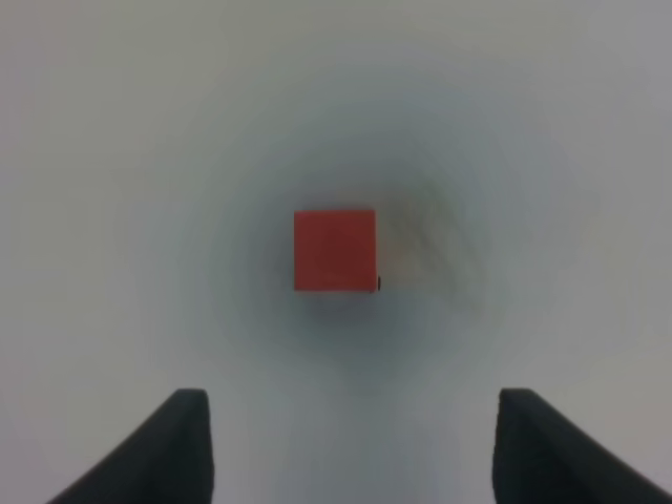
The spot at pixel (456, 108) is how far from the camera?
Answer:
359 millimeters
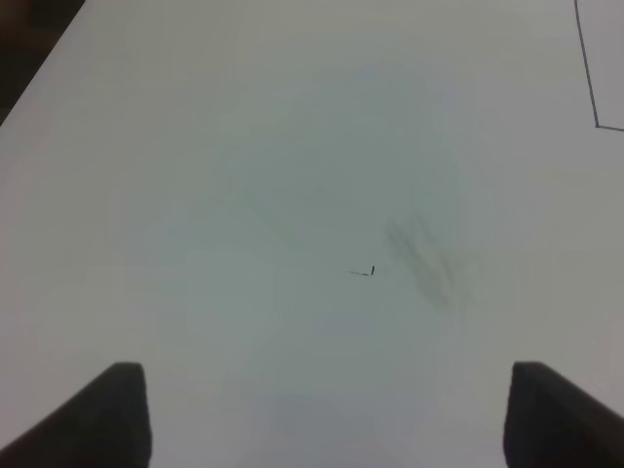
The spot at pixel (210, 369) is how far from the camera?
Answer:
366 millimeters
